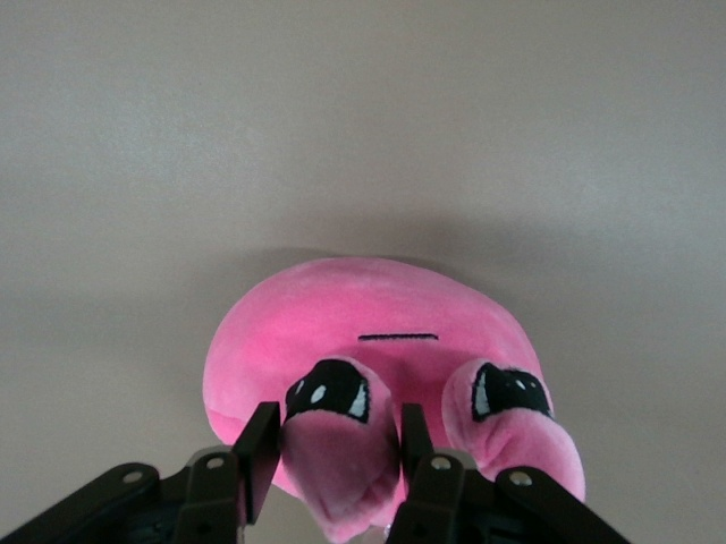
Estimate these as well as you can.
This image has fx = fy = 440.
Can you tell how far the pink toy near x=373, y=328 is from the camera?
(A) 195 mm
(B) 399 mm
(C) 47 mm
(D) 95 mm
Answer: (A) 195 mm
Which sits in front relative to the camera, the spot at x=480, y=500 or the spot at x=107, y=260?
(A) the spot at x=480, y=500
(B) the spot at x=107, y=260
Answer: (A) the spot at x=480, y=500
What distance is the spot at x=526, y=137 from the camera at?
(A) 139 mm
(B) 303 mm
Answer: (B) 303 mm
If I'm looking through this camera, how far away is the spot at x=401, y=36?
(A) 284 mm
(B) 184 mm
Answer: (A) 284 mm
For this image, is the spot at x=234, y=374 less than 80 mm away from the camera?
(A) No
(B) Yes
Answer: (A) No
